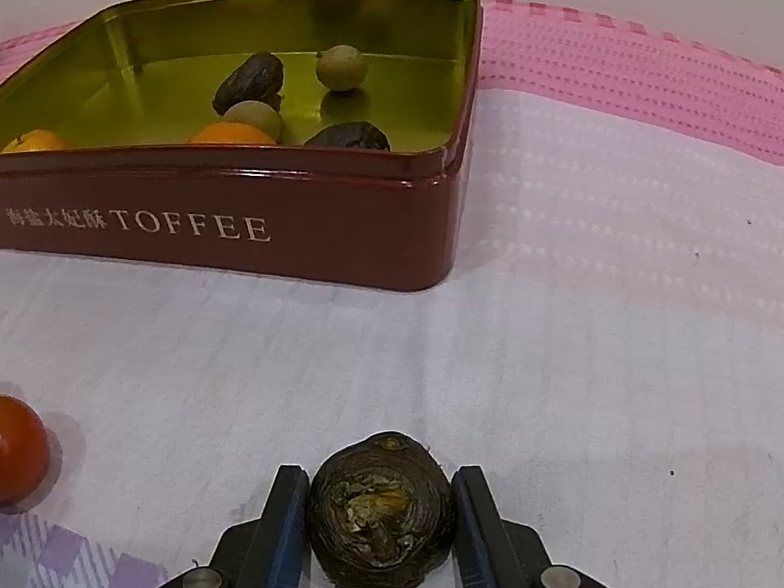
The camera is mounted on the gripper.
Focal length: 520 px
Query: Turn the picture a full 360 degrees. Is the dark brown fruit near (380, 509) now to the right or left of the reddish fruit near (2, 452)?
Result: right
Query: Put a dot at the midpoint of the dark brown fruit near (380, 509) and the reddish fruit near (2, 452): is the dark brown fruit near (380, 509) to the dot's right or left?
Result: right
